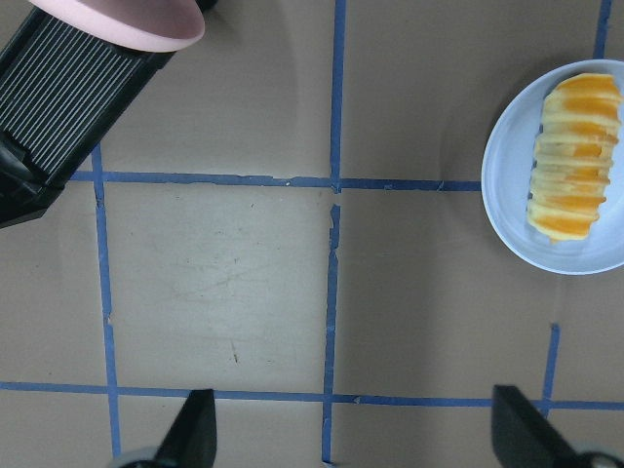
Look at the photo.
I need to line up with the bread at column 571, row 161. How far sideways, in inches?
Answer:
8.3 inches right.
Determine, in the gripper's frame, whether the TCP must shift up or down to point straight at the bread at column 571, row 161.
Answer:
Up.
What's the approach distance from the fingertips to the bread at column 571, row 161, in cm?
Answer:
~24.9 centimeters.
